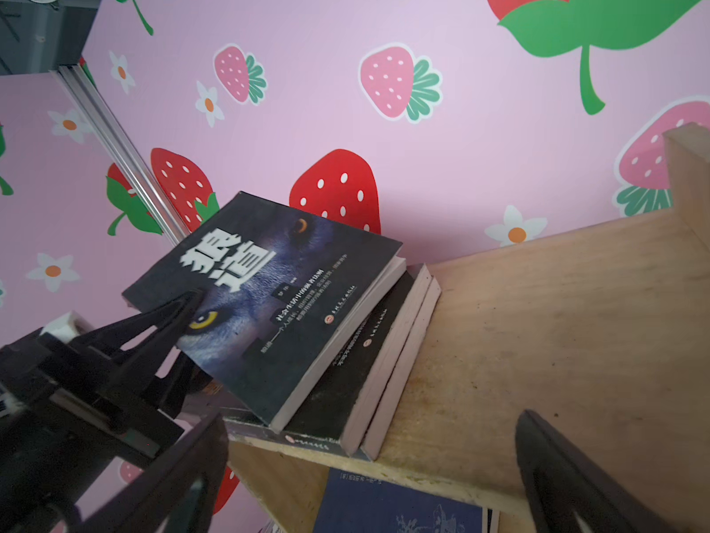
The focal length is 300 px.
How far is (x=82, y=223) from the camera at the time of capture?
0.583m

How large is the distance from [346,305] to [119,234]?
633 mm

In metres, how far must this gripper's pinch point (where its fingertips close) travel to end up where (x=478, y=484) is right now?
0.063

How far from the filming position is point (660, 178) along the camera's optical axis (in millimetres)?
245

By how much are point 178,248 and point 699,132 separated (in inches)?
14.60

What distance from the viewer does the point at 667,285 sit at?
0.489 ft

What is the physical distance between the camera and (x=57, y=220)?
0.558m

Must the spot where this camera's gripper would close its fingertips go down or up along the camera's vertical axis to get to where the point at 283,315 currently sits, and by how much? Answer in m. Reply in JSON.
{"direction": "up", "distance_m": 0.020}

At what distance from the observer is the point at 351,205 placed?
435 mm

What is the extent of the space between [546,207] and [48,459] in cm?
40.6

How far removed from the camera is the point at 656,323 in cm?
13.6

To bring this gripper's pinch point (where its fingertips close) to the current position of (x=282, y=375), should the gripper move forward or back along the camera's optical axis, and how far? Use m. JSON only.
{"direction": "forward", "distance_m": 0.076}

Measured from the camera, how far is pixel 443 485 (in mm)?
132

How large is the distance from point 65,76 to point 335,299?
0.742 m

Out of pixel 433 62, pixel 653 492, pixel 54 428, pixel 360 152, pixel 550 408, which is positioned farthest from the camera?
pixel 360 152

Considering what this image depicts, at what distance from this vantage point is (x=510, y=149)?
29.5 cm

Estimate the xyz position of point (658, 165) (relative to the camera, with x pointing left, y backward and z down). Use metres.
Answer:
(-0.263, -0.242, -0.082)

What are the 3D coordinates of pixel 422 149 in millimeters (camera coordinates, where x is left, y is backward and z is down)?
(-80, -342, -128)

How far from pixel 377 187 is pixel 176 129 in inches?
15.84

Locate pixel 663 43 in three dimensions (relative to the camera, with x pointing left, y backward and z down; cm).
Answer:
(-23.4, -20.9, -15.7)

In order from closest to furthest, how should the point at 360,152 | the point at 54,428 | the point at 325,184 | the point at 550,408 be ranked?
the point at 550,408 → the point at 54,428 → the point at 360,152 → the point at 325,184

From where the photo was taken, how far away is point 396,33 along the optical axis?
30.1 cm

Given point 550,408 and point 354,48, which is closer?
point 550,408

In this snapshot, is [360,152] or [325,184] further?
[325,184]

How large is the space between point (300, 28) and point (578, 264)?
0.373 meters

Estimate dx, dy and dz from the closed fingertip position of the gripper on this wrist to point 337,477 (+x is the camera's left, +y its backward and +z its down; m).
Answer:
(0.026, -0.266, 0.185)

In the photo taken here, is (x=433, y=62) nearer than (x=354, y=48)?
Yes
